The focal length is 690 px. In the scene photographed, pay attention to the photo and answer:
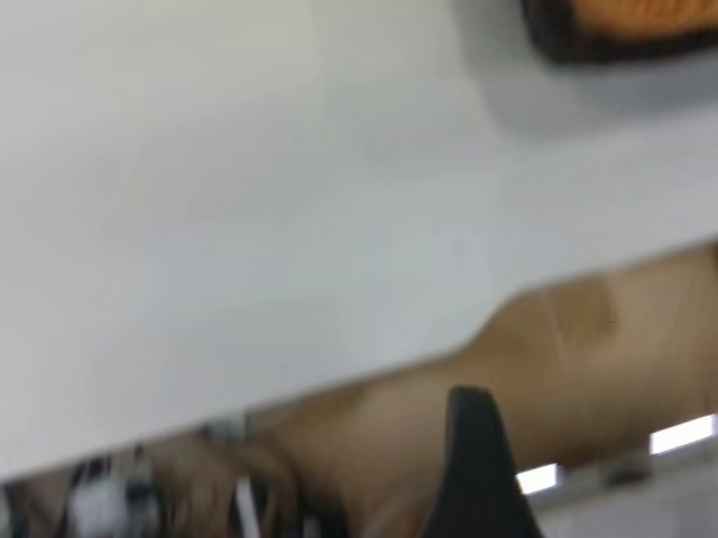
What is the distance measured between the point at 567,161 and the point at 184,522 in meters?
0.333

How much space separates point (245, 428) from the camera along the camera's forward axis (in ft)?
1.398

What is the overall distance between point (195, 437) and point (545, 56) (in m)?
0.337

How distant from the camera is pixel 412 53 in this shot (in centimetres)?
46.4

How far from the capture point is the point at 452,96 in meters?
0.462

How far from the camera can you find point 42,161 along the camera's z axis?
448 mm

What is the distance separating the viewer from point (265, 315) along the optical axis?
0.439 metres

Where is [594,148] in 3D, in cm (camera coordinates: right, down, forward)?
(15.1, -8.6, 45.9)

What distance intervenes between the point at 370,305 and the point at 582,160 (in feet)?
0.560

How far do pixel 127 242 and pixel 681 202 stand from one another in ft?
1.183

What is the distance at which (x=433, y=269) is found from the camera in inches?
17.56

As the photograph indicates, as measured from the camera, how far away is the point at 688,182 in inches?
17.97

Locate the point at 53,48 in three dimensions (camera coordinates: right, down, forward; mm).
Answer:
(-206, -151, 457)

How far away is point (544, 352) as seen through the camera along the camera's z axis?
0.436m

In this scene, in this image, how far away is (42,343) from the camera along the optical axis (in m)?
0.432

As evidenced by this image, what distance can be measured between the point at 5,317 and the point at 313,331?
0.192m

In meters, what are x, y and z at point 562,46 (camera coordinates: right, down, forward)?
(0.123, -0.145, 0.435)

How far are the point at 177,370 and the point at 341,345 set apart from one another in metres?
0.103
